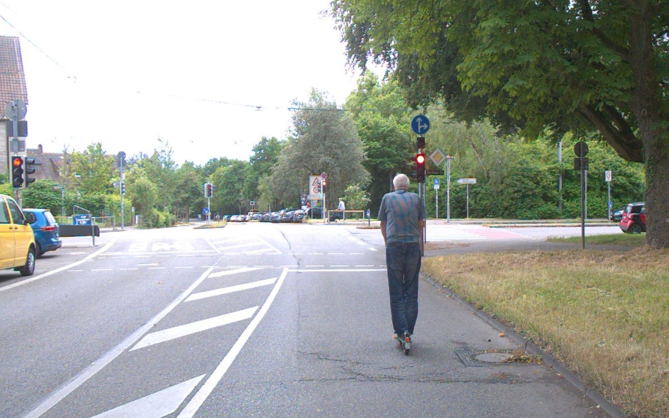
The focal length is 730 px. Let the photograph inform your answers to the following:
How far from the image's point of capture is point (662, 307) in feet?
26.9

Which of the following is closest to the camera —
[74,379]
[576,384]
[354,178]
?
[576,384]

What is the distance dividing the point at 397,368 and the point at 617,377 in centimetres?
218

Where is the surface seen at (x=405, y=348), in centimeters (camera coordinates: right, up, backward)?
(78, -145, -794)

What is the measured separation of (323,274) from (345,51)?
10.1 metres

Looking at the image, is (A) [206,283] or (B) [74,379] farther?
(A) [206,283]

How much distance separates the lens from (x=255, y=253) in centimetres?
2465

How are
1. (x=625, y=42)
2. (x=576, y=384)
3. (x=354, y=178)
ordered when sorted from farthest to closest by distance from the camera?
(x=354, y=178)
(x=625, y=42)
(x=576, y=384)

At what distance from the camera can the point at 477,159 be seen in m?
58.9

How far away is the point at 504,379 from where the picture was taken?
22.0 ft

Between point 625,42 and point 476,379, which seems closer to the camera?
point 476,379

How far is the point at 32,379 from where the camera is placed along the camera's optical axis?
691cm

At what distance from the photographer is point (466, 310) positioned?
1124cm

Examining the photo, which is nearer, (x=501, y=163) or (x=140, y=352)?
(x=140, y=352)

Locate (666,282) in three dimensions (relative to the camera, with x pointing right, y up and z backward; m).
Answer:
(4.86, -1.03, -10.36)

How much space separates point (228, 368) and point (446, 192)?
4925 cm

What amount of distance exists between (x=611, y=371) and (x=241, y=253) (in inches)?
777

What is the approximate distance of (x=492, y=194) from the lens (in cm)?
5407

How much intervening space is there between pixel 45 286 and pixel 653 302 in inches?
489

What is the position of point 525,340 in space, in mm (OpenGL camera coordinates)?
(2205, -1454, -8292)

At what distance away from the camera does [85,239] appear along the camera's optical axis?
34541 mm

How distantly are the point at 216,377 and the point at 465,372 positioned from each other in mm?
2367

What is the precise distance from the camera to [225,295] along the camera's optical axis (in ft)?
43.9
